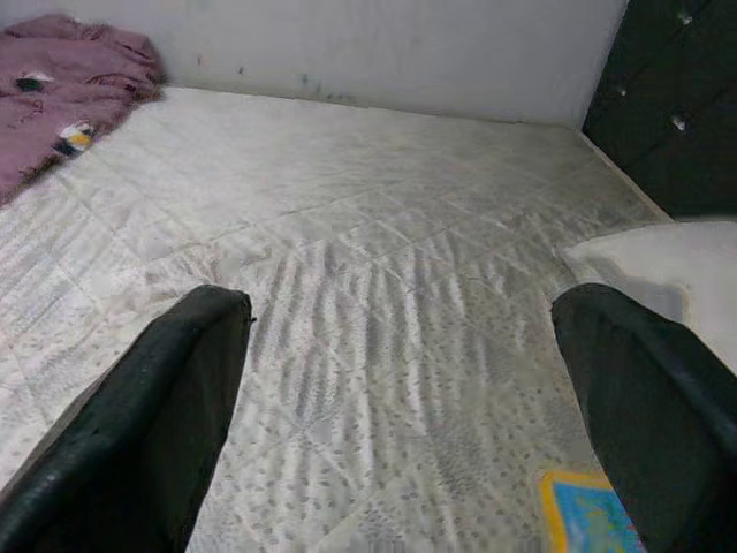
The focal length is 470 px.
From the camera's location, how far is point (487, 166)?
113.1cm

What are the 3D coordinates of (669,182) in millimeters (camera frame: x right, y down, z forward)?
(647, -195, 1010)

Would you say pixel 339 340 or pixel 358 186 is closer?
pixel 339 340

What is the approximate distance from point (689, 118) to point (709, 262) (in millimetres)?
538

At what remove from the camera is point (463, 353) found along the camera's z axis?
2.035 ft

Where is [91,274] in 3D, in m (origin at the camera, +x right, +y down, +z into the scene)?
(-0.401, 0.002, 0.673)

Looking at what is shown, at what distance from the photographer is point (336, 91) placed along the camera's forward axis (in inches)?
55.17

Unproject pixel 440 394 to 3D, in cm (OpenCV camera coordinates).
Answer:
(8.4, 14.5, 56.1)

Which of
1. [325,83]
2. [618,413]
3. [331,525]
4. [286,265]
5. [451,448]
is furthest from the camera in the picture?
[325,83]

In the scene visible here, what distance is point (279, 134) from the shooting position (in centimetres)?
116.2

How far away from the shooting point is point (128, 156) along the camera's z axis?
987 millimetres

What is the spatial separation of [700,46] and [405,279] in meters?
0.81

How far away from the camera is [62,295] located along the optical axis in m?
0.64

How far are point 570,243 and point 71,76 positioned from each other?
48.86 inches

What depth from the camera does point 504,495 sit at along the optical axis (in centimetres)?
46.6

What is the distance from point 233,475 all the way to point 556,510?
31.7cm

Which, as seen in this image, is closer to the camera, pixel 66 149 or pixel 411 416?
pixel 411 416

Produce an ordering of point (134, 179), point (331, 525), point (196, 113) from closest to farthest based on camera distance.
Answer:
point (331, 525) < point (134, 179) < point (196, 113)

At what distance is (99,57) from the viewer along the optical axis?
1223 mm

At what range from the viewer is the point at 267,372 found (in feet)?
1.83

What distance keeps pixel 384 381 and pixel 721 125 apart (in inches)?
32.92

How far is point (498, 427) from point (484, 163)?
76.7 centimetres
